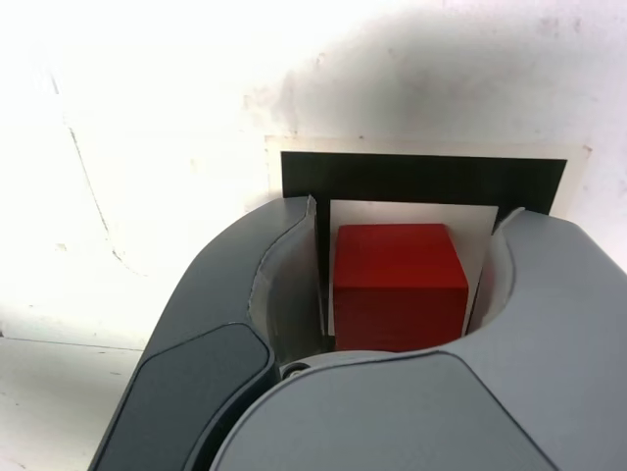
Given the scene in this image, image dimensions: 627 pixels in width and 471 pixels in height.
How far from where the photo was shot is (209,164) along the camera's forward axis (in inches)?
5.63

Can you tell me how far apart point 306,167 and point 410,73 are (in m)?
0.047

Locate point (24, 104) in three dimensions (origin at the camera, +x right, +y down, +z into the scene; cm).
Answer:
(-10.5, -4.8, 13.9)

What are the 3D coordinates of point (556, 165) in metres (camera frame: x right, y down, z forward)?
(0.084, -0.024, 0.129)

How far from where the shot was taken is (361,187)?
141 millimetres

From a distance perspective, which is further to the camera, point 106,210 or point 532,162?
point 106,210

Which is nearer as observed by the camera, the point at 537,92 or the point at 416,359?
the point at 416,359

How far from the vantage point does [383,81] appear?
0.399 ft

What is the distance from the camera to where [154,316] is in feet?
0.615

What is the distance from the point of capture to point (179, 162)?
0.144 metres

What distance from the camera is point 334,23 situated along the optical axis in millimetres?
115

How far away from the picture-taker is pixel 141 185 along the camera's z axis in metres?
0.151

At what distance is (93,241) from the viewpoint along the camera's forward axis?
16.8cm

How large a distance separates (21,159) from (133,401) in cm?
13.5

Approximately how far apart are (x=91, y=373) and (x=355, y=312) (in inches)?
7.05

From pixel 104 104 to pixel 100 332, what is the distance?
0.396 ft

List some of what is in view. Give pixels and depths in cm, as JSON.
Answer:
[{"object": "red cube", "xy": [397, 284], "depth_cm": 11.5}]

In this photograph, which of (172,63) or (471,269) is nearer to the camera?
(172,63)
